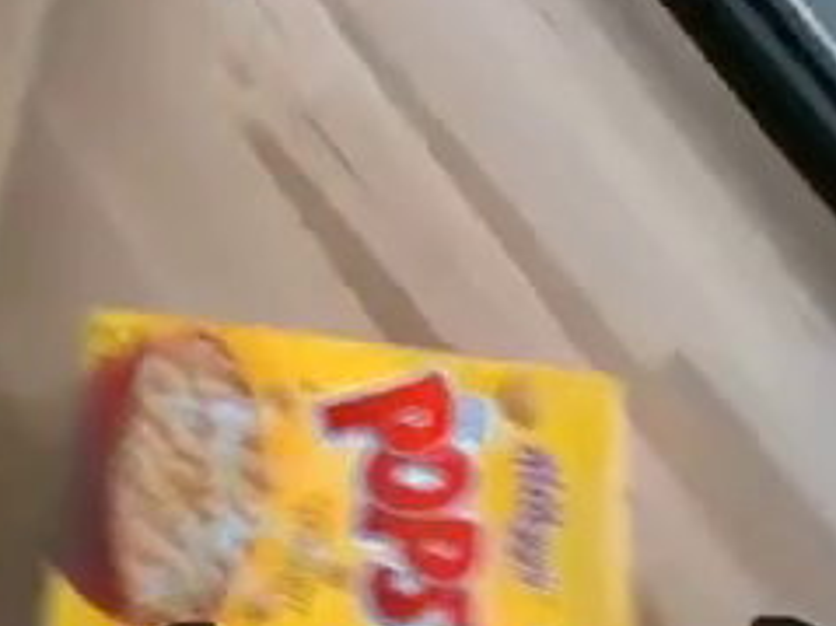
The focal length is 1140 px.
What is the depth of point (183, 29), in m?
0.315
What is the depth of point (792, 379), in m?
0.317
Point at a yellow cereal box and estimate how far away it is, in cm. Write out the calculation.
Pixel: (348, 498)
Edges: (74, 477), (625, 522)
Apparent size = sqrt((625 - 74)^2 + (522 - 477)^2) = 553 px
Real size: about 11.8 cm
Distance = focal length * real size / apparent size = 1140 * 11.8 / 553 = 24.3 cm
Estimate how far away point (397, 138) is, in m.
0.317
